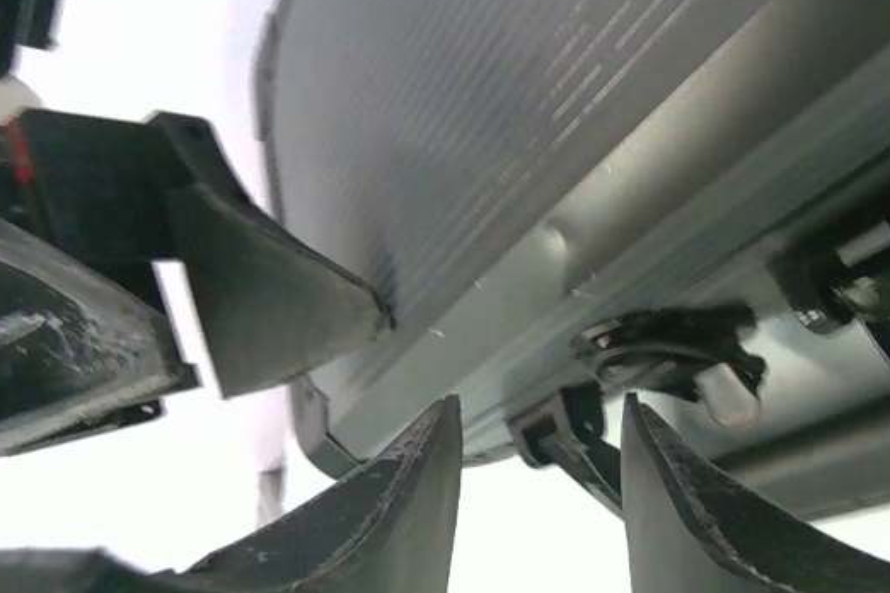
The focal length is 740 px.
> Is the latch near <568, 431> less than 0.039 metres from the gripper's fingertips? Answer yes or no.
No.
